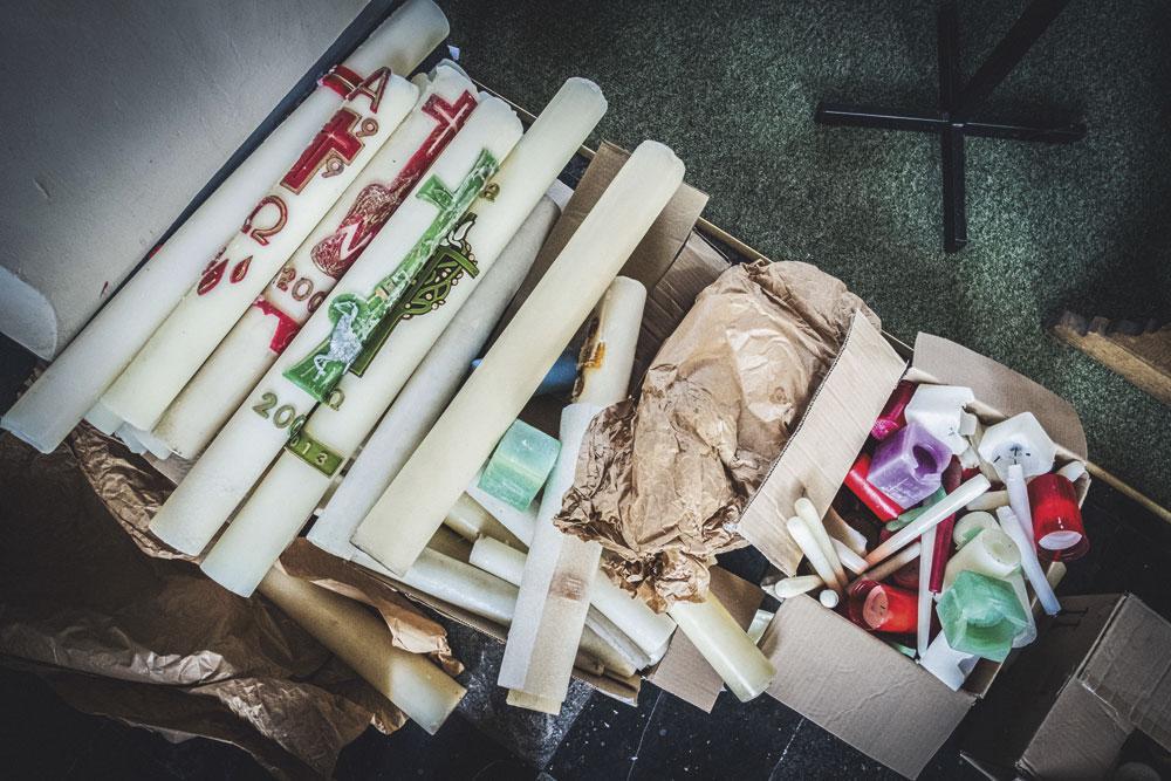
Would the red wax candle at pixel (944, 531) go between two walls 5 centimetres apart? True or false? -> true
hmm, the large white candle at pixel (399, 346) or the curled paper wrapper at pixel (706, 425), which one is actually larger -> the large white candle
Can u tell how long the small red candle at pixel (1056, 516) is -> 12.0 centimetres
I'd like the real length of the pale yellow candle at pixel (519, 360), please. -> 62.1 centimetres
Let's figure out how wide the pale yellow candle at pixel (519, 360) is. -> 6.9 centimetres
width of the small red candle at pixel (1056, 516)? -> 6.6 centimetres
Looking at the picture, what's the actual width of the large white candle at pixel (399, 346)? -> 6.4 centimetres
